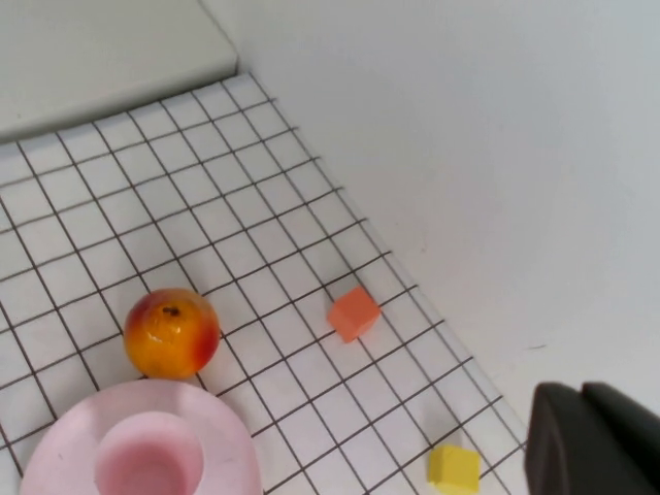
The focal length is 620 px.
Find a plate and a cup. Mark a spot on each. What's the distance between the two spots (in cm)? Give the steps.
Plate: pixel (222, 438), depth ≈ 55.9 cm
Cup: pixel (145, 464), depth ≈ 51.9 cm
Difference across the image ≈ 5.7 cm
Depth difference = 55.9 − 51.9 = 4.0 cm
Total distance = √(difference across the image² + depth difference²) = √(5.7² + 4.0²) = 7.0 cm
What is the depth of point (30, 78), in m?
0.699
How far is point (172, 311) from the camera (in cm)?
53.0
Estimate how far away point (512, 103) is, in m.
0.463
